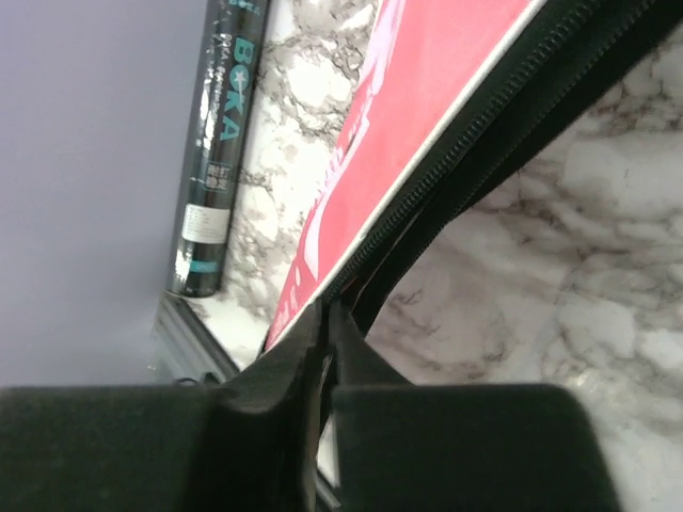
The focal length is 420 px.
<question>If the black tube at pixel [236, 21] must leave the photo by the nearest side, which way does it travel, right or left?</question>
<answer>left</answer>
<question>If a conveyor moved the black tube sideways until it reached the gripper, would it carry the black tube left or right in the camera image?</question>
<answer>right</answer>
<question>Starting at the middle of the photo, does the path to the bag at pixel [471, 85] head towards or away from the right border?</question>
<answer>towards</answer>
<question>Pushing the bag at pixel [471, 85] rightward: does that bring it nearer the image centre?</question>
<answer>no</answer>
